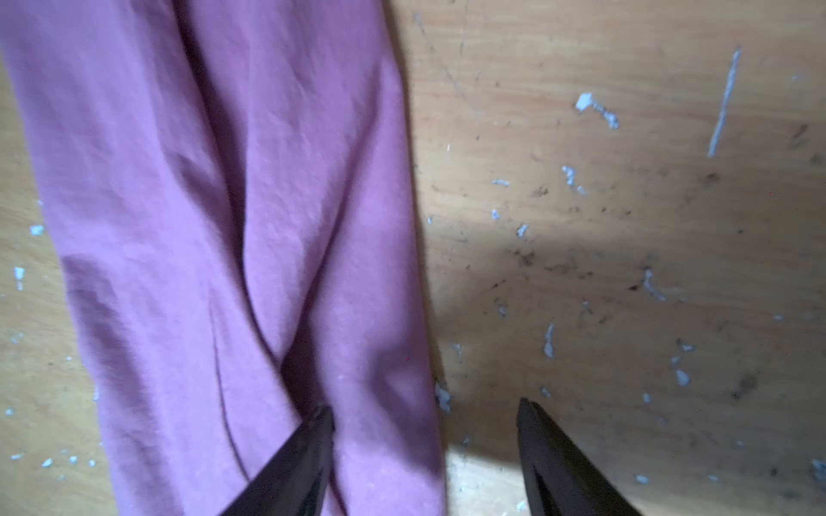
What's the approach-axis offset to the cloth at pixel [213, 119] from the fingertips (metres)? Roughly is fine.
0.06 m
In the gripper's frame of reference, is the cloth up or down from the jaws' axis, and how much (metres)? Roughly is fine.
0.08 m up
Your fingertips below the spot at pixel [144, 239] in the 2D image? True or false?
True
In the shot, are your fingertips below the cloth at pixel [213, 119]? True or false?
True
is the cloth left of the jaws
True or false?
True
